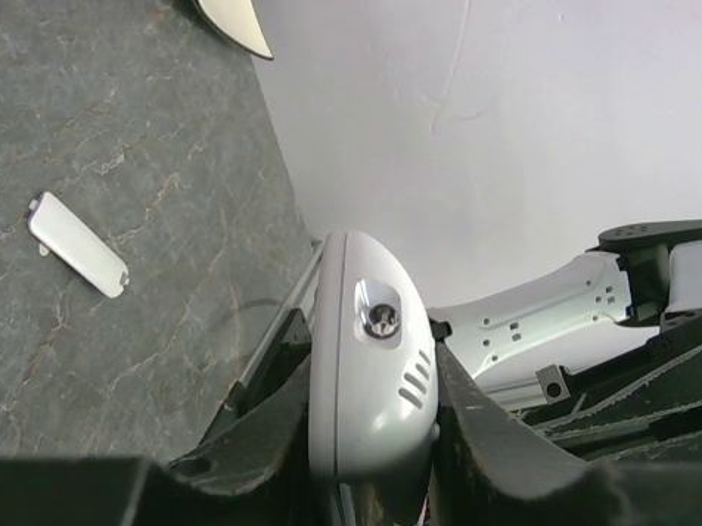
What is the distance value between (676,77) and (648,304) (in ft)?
1.085

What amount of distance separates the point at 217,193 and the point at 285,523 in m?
0.452

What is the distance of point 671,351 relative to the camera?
195 millimetres

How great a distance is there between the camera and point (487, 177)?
75.0 centimetres

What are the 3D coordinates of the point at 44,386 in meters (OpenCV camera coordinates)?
(-0.135, 0.055, 0.261)

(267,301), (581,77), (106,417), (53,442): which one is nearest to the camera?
(53,442)

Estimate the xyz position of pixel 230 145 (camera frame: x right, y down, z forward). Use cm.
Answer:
(-11.3, -11.1, 56.0)

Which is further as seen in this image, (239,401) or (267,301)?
(267,301)

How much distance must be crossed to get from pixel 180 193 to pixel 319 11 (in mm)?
375

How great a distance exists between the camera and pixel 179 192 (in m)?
0.433

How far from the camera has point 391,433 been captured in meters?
0.079

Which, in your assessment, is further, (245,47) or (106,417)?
(245,47)

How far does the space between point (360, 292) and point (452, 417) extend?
0.026m

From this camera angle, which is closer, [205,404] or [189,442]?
[189,442]

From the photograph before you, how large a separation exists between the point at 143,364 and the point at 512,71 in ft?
1.863

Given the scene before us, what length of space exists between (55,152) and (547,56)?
58.4cm

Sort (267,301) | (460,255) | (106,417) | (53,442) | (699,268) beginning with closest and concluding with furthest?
(53,442) → (106,417) → (699,268) → (267,301) → (460,255)

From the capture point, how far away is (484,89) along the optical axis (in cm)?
71.5

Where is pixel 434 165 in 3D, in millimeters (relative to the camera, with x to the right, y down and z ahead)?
(109, -126, 751)

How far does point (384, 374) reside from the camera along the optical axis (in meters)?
0.082

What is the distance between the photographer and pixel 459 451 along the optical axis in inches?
3.18

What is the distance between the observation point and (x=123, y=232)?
0.350 m

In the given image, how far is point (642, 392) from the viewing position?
16.5cm
